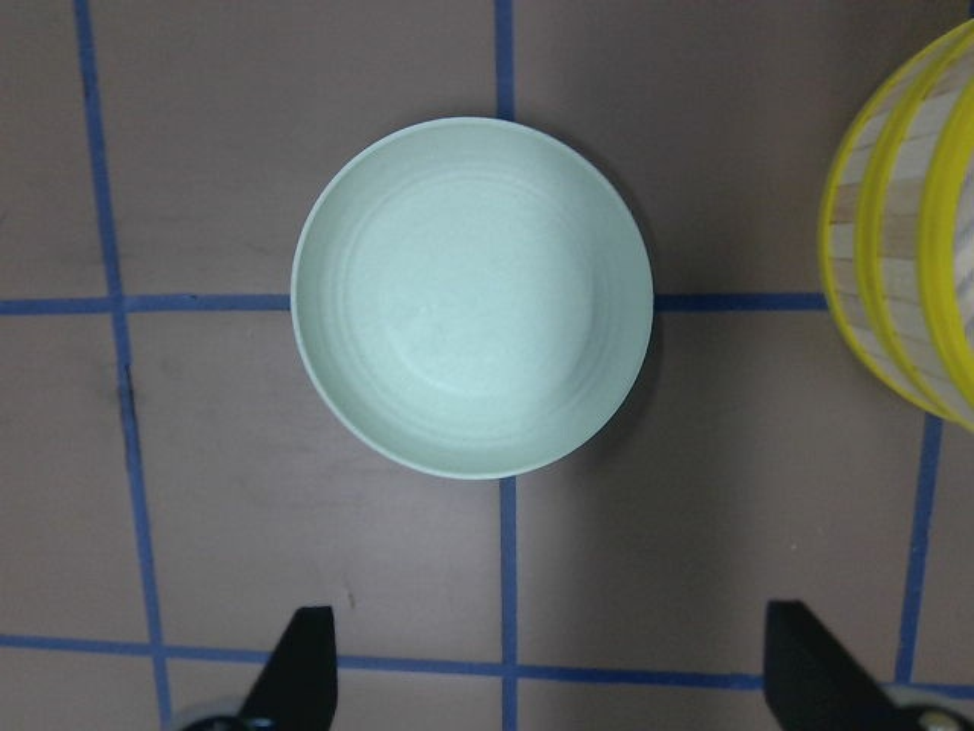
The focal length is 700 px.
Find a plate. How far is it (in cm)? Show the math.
Location: (472, 282)
Endpoints: (292, 297), (652, 297)
Size in the image = 652 - 292 = 360 px
True size ≈ 19.9 cm
Distance from the camera = focal length * true size / size in the image = 700 * 19.9 / 360 = 38.7 cm
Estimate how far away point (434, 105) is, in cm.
39.3
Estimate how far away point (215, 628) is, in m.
0.474
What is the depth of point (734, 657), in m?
0.438
